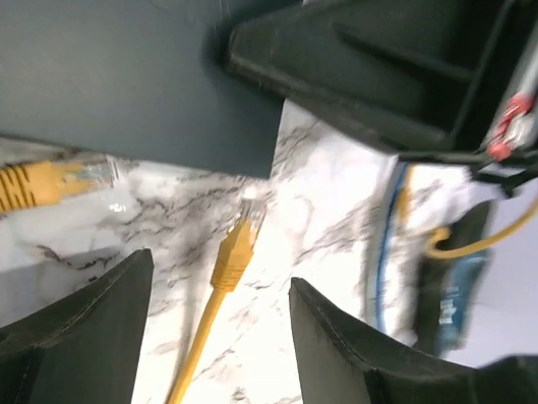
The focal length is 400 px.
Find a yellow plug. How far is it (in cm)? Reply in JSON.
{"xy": [4, 190], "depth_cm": 11.0}
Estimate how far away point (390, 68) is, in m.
0.137
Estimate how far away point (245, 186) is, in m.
0.197
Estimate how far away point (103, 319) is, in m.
0.098
